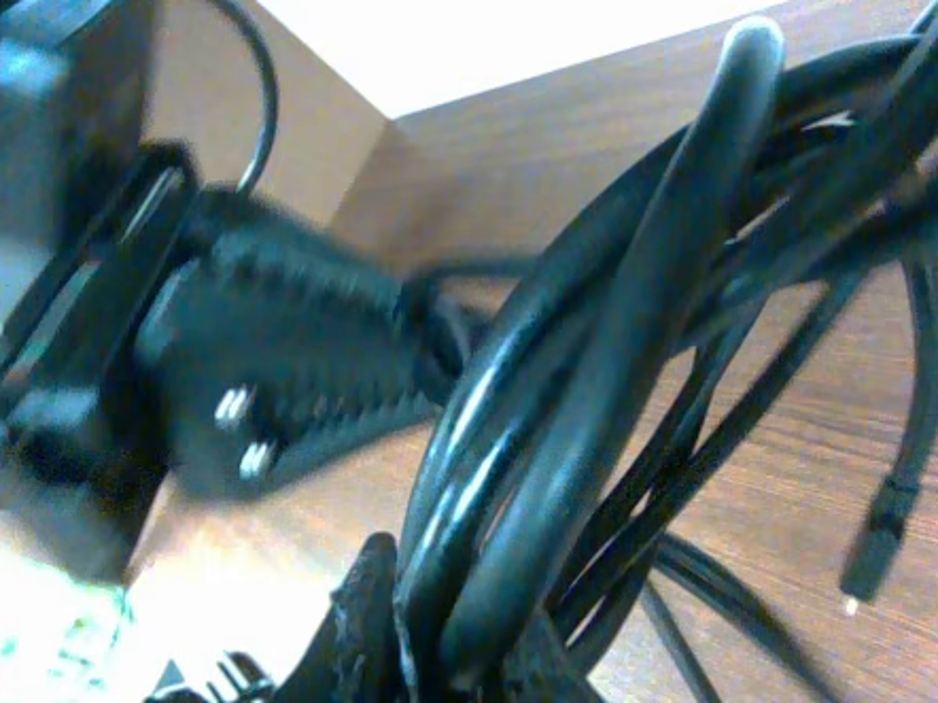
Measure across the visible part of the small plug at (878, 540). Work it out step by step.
Physical size ≈ 6.2 cm
Opposite edges: (852, 598), (902, 488)
Size in the image = sqrt((902 - 852)^2 + (598 - 488)^2) = 121 px
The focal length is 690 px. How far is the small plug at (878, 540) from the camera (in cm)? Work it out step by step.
Depth = focal length * physical size / size in the image = 690 * 6.2 / 121 = 35.4 cm
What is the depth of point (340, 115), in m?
1.09
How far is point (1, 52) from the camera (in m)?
0.10
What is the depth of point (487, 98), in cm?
94.0
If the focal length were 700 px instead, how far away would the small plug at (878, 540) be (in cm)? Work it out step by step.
Depth = focal length * physical size / size in the image = 700 * 6.2 / 121 = 35.9 cm
